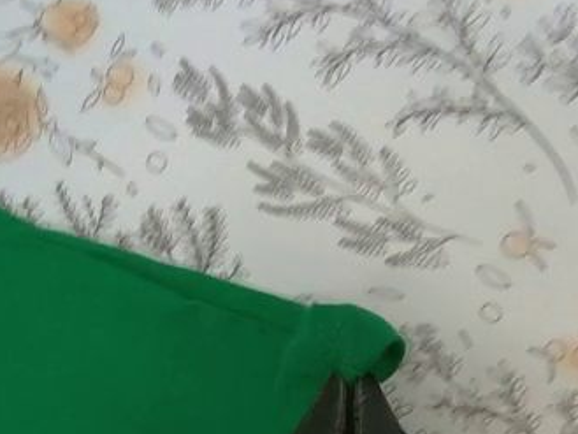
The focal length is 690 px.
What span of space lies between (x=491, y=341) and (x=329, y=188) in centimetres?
7.0

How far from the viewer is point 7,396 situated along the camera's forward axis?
22.2 cm

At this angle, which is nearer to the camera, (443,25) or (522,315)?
(522,315)

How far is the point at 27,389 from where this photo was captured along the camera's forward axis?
0.729 feet

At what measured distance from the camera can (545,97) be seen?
221 millimetres

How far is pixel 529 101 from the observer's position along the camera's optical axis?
0.726ft

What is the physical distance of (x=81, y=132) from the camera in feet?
0.775

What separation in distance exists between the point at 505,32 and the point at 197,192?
11.3 centimetres

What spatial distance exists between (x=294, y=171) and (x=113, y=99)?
0.064 m

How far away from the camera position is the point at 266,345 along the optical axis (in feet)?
0.709

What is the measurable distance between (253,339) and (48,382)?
6.7 cm

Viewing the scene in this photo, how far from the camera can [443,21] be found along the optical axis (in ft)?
0.757

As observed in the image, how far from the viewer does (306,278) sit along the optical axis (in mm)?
217

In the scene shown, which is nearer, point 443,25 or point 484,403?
point 484,403

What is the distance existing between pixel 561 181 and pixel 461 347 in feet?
0.202

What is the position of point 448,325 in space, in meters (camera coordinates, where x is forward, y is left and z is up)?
(0.208, -0.049, -0.034)

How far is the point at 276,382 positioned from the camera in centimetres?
21.4

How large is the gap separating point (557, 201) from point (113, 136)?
0.473 ft

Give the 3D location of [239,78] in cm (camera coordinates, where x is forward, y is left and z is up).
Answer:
(23.4, 1.5, 4.5)

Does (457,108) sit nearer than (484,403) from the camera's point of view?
No

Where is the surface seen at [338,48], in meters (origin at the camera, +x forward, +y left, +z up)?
(0.233, -0.017, 0.055)
